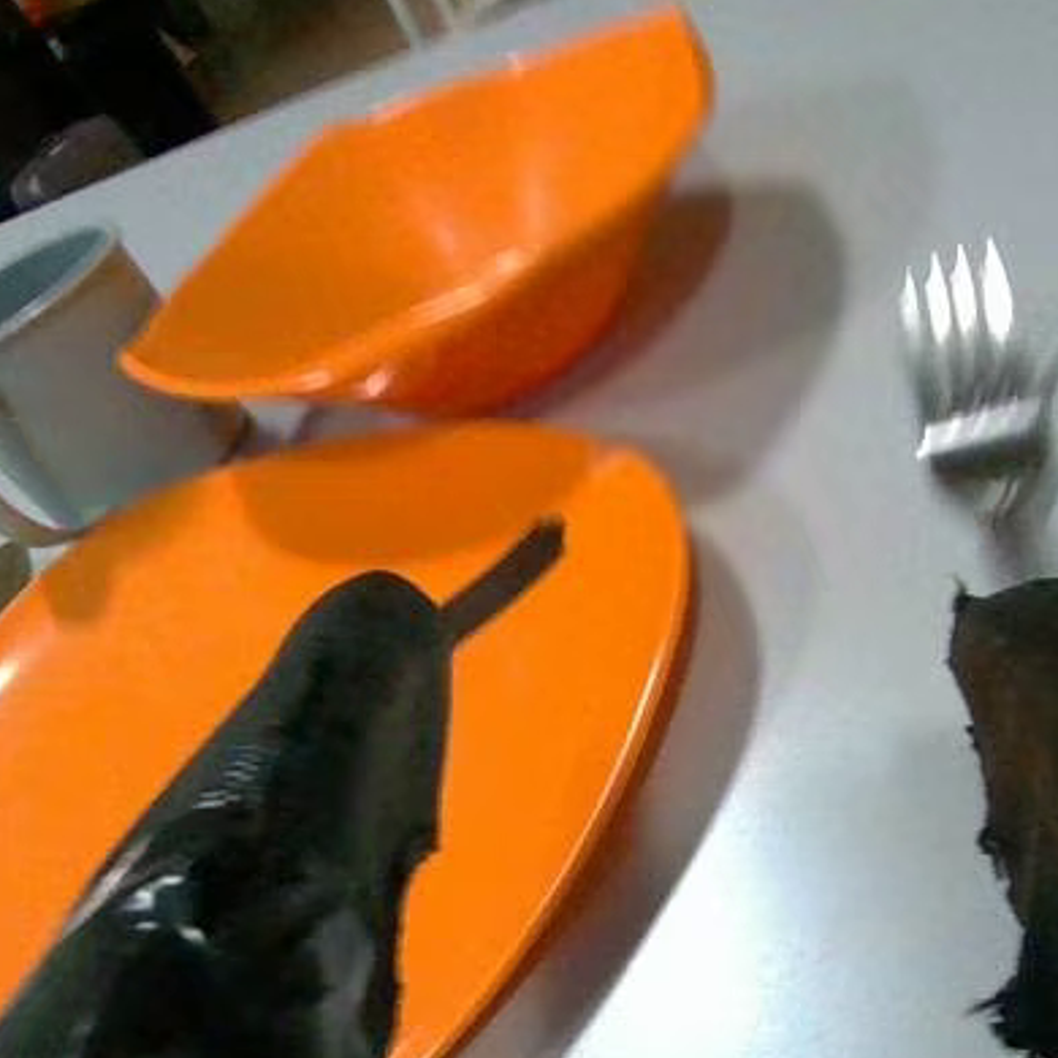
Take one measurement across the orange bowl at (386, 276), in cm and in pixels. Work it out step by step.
Real span ≈ 17.0 cm
Endpoints: (133, 375), (677, 165)
Apparent span = sqrt((677 - 133)^2 + (375 - 165)^2) = 583 px
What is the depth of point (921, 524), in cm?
22.8
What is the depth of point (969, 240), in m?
0.298
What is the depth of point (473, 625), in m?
0.252
